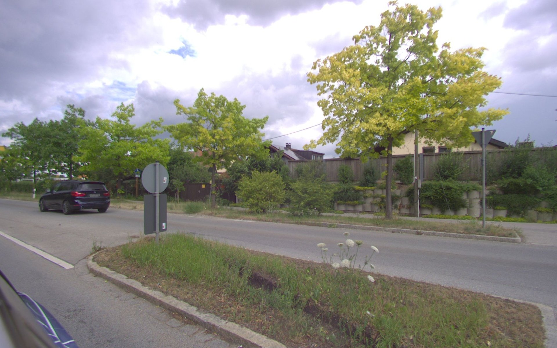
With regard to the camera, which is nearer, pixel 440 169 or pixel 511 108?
pixel 511 108

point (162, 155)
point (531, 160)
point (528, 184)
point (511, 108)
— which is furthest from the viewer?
point (162, 155)

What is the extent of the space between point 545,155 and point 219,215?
14879 millimetres

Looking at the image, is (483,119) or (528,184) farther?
(528,184)

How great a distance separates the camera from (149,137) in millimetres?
22017

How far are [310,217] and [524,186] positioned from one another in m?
9.14

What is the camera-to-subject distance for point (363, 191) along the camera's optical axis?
16307 millimetres

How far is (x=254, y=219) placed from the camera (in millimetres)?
11364

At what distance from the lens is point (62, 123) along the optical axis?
25.0 meters

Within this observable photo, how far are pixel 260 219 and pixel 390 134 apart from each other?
18.1ft

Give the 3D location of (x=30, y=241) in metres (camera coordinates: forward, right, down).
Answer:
(7.44, -6.27, 1.72)

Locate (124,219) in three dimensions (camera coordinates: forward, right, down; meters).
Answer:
(12.59, -6.54, 1.95)

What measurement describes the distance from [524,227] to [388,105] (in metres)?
6.32

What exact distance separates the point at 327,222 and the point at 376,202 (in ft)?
22.3

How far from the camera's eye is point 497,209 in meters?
12.5

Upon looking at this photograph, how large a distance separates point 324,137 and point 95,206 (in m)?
10.4

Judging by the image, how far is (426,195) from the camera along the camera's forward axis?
14165 millimetres

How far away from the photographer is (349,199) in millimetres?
16377

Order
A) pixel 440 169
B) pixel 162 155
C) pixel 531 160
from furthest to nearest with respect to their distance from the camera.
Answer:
1. pixel 162 155
2. pixel 440 169
3. pixel 531 160

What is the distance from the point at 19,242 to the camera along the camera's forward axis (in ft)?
24.1

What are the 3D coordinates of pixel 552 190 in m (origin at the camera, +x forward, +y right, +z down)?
(11.72, 11.26, 0.68)

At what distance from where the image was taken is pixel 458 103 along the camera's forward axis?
28.6 feet

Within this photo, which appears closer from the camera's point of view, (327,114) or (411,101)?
(411,101)
